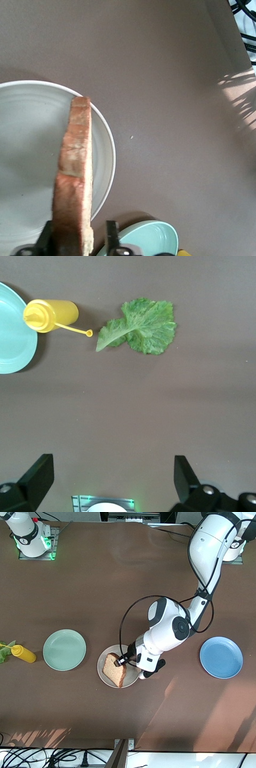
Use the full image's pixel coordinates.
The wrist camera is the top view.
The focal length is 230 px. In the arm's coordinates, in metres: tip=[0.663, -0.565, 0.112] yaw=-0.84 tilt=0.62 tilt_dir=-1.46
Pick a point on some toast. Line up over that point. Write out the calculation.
Toast: pixel (73, 180)
Spot straight below the gripper: (81, 233)
Error right in the picture ≈ -0.011 m
Error up in the picture ≈ 0.060 m
Picture right, in the arm's axes = (cos(yaw), sin(yaw)) = (cos(-0.84), sin(-0.84)) = (0.667, -0.745)
Picture up, in the arm's axes = (-sin(yaw), cos(yaw)) = (0.745, 0.667)
Move = error right × picture right + error up × picture up = -0.011 × (0.667, -0.745) + 0.060 × (0.745, 0.667) = (0.037, 0.048) m
New position = tip + move = (0.663, -0.565) + (0.037, 0.048) = (0.700, -0.517) m
Distance to move = √(0.037² + 0.048²) = 0.061 m
Lined up already (within 0.02 m)? 0.061 ≥ 0.02, so no
